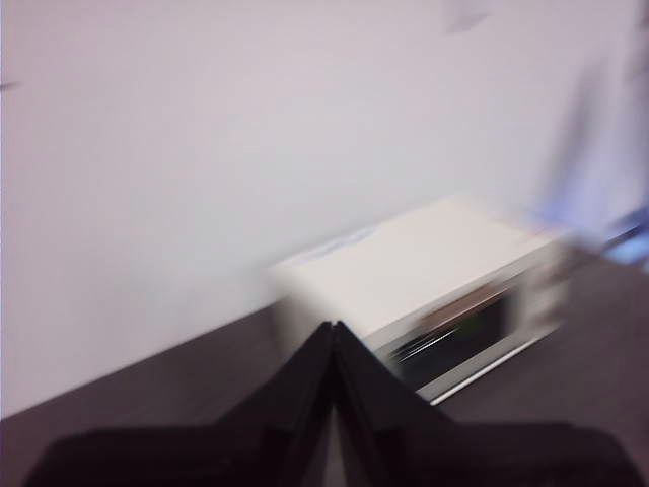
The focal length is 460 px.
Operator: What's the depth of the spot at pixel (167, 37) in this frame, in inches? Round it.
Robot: 25in
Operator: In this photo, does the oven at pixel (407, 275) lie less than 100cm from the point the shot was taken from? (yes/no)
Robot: yes
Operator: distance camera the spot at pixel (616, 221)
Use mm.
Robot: 1571mm
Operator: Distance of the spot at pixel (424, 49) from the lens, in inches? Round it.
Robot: 34in
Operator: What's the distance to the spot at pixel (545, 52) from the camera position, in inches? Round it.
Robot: 42in
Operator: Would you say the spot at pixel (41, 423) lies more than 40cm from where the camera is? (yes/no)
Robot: yes
